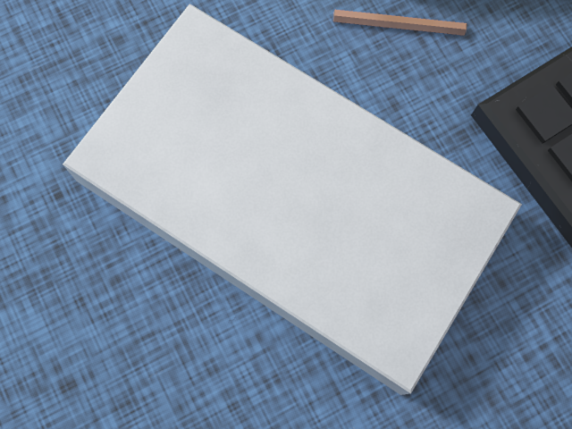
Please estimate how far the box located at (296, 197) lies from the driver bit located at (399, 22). about 8.9 centimeters
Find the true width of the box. about 7.7 centimeters
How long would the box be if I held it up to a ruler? about 14.0 centimeters
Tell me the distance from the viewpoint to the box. about 24.4 centimeters
